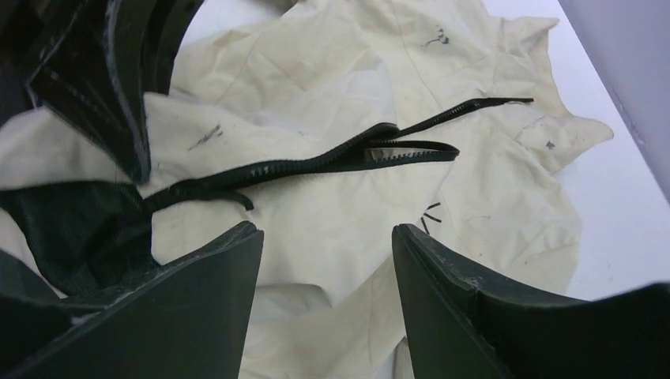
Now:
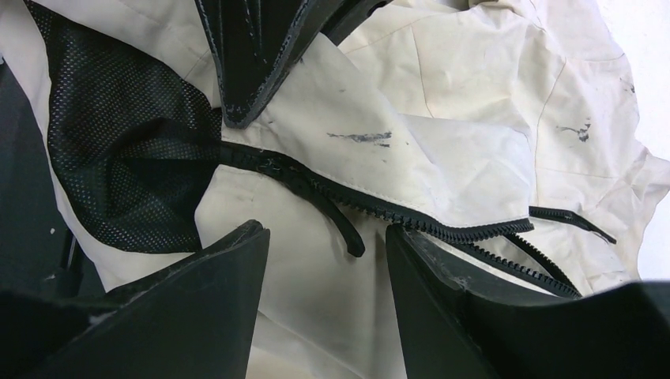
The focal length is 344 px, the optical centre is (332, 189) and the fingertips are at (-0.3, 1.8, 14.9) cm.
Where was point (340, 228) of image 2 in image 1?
[240, 201]
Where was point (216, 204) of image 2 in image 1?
[161, 240]
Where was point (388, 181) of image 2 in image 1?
[234, 154]
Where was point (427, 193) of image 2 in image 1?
[271, 146]
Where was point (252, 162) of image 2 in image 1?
[168, 198]
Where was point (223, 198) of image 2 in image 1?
[163, 234]
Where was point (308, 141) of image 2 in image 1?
[182, 162]
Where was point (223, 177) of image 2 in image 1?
[158, 220]
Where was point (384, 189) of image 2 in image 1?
[235, 160]
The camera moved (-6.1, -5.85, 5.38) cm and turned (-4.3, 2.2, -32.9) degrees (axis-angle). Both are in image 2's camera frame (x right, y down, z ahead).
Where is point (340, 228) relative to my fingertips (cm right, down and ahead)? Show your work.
In image 1: (240, 201)
Lens distortion: small
Corrected for the turn = (240, 201) rotated by (4.3, -2.2, 32.9) degrees = (242, 120)
Shift in y = 120 - 228 = -108 px
Pixels from centre = 120 - 189 = -69 px
Depth = (focal length * move down - pixels from centre * move ahead) / shift = (344 * (-5.85) - (-69) * 5.38) / (-108) = (-2012.4 - (-371.22)) / (-108) = -1641.18 / (-108) = 15.2 cm
Right of the camera = (x - centre x) * depth / focal length = (340 - 332) * 15.2 / 344 = 0.4 cm
Down from the camera = (y - centre y) * depth / focal length = (228 - 189) * 15.2 / 344 = 1.7 cm
Offset = (right, down, depth) - fingertips = (0.4, 1.7, 15.2) - (-0.3, 1.8, 14.9) = (0.7, -0.1, 0.3) cm
Would closing now pinch that exact spot? yes
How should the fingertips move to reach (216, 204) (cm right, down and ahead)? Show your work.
In image 1: (161, 240)
Lens distortion: small
Corrected for the turn = (161, 240) rotated by (4.3, -2.2, 32.9) degrees = (151, 109)
Shift in y = 109 - 204 = -95 px
Pixels from centre = 109 - 189 = -80 px
Depth = (focal length * move down - pixels from centre * move ahead) / shift = (344 * (-5.85) - (-80) * 5.38) / (-95) = (-2012.4 - (-430.4)) / (-95) = -1582 / (-95) = 16.7 cm
Right of the camera = (x - centre x) * depth / focal length = (216 - 332) * 16.7 / 344 = -5.6 cm
Down from the camera = (y - centre y) * depth / focal length = (204 - 189) * 16.7 / 344 = 0.7 cm
Offset = (right, down, depth) - fingertips = (-5.6, 0.7, 16.7) - (-0.3, 1.8, 14.9) = (-5.3, -1.1, 1.8) cm
Would closing now pinch that exact spot? no
